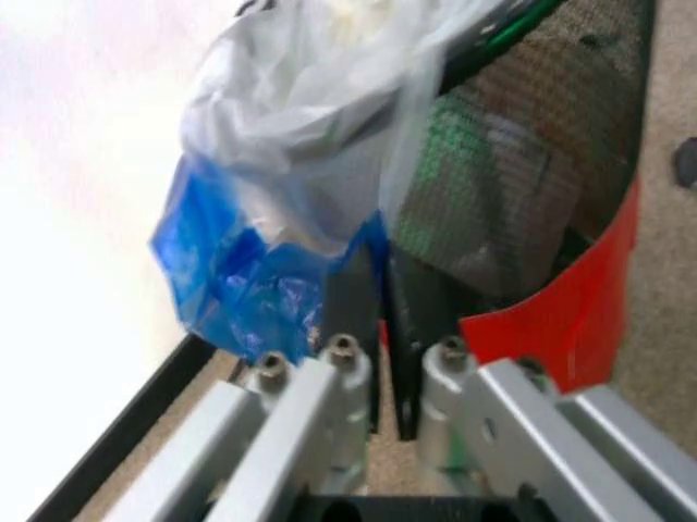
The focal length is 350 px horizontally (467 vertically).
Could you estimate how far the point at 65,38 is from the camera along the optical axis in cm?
35.7

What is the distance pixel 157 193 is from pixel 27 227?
136mm

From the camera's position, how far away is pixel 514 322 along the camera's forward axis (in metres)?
0.178

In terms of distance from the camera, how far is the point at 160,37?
0.391 metres

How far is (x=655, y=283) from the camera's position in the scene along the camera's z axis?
0.286 m

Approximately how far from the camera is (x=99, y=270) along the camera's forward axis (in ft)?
1.447

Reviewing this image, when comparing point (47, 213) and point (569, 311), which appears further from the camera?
point (47, 213)

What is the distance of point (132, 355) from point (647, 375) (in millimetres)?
578

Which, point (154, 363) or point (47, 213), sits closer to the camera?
point (47, 213)

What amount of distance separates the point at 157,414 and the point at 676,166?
669mm

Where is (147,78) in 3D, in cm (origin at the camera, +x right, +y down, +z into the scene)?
(-22.6, -15.7, 39.8)

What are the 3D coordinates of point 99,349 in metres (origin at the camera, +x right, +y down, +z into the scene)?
(-0.334, 0.089, 0.473)

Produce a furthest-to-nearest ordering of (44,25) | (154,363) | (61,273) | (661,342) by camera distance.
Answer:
(154,363) → (61,273) → (44,25) → (661,342)

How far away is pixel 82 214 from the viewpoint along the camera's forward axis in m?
0.414

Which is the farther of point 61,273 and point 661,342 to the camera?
point 61,273

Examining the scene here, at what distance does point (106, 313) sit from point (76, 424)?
14.1 centimetres

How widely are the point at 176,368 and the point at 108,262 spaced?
15.2 cm

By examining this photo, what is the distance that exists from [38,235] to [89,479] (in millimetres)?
294

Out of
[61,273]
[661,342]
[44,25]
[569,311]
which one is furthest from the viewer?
[61,273]

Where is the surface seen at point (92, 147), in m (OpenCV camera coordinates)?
(-0.288, -0.098, 0.397)

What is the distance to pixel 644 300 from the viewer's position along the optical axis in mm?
284

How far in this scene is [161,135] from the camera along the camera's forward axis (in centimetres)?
42.3

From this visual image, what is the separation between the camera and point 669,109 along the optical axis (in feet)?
1.155
